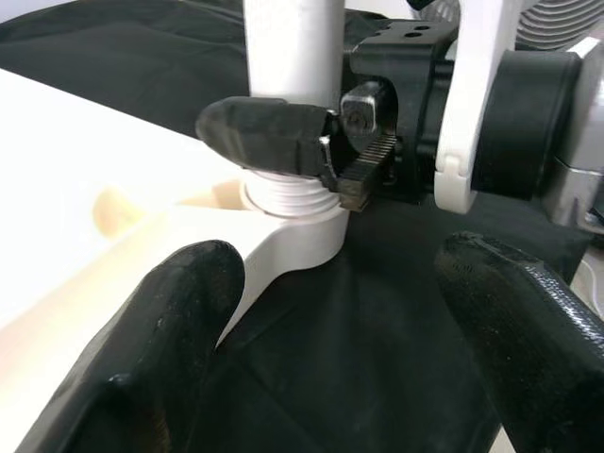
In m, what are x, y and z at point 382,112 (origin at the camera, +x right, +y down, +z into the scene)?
(0.025, -0.035, 0.121)

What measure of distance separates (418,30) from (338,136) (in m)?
0.04

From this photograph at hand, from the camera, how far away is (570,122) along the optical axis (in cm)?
10.5

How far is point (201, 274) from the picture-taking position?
7.6 centimetres

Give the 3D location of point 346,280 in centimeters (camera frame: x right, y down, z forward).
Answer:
(2.3, 3.0, 20.7)

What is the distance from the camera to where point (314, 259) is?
20.5cm

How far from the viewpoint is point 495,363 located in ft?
0.24

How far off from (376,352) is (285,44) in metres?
0.14

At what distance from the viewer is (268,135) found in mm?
138

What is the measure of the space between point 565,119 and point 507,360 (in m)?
0.07

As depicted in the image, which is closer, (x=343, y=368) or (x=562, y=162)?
(x=562, y=162)

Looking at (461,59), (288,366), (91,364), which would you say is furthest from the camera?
(288,366)

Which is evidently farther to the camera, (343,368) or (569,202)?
(343,368)

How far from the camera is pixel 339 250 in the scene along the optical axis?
21.7 cm

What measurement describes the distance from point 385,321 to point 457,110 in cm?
11.3

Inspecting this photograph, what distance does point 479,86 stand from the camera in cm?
10.6

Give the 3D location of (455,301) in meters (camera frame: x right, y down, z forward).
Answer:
(0.036, 0.018, 0.090)

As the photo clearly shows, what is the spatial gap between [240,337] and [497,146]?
0.14 meters

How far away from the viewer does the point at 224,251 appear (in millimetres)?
90

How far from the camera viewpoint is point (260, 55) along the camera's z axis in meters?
0.16

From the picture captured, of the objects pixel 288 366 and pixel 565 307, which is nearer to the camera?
pixel 565 307

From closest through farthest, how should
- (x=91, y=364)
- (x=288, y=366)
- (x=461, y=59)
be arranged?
(x=91, y=364) < (x=461, y=59) < (x=288, y=366)

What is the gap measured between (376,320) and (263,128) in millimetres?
109
